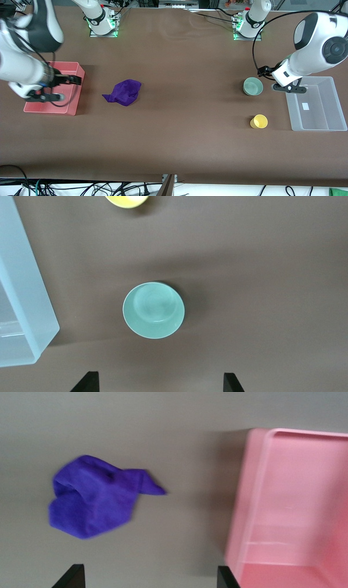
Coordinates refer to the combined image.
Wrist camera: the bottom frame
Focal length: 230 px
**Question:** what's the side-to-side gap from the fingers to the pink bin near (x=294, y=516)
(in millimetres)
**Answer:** 281 mm to the right

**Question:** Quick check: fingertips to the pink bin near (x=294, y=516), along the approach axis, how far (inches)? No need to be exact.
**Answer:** 12 in

